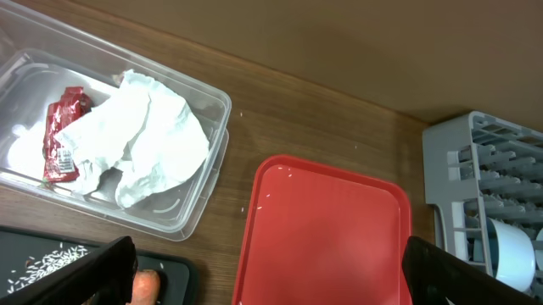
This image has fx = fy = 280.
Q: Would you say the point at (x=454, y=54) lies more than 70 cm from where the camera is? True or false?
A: False
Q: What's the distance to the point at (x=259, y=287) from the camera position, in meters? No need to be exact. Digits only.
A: 0.40
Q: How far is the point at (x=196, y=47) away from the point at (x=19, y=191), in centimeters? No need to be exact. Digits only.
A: 33
